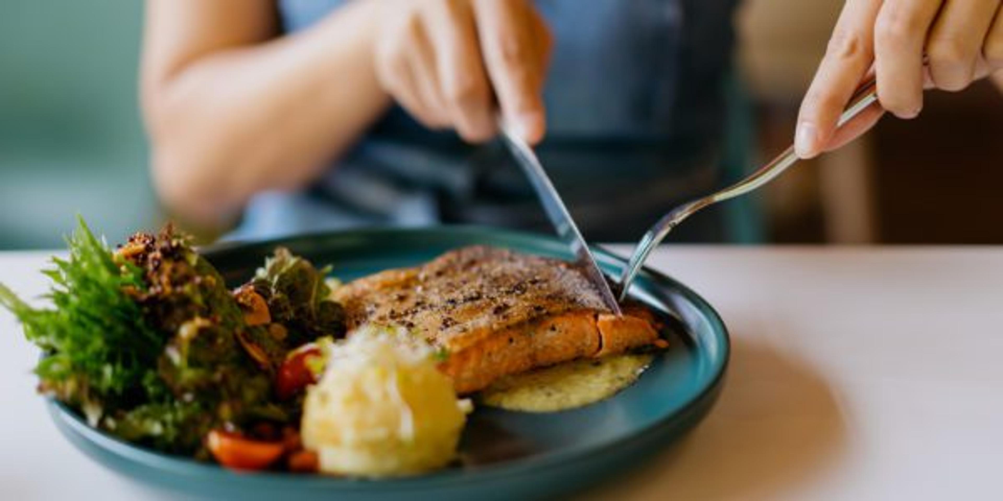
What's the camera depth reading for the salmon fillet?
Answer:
Roughly 65.2 cm from the viewpoint.
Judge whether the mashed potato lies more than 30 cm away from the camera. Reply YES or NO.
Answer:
YES
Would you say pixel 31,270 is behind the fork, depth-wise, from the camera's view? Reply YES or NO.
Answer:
YES
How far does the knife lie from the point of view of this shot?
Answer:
Its depth is about 75.3 cm.
